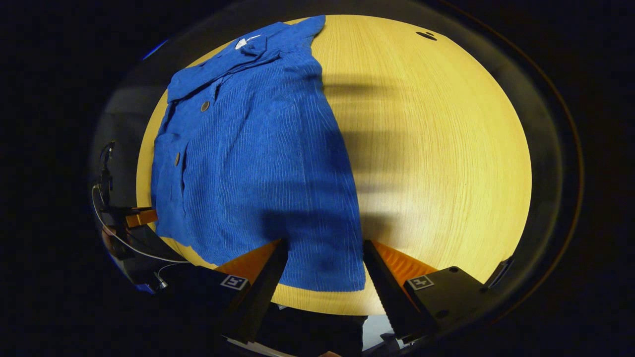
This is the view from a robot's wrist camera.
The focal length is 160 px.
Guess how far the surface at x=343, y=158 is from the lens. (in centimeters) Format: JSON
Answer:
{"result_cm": 14.0}
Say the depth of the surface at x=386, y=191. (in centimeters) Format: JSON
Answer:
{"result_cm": 13.8}
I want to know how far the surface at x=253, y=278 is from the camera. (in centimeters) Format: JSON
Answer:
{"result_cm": 7.6}
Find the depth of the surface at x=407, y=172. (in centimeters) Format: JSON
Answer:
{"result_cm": 13.4}
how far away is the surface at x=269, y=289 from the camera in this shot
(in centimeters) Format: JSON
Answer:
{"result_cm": 8.1}
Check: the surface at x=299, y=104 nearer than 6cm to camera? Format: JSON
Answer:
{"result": false}
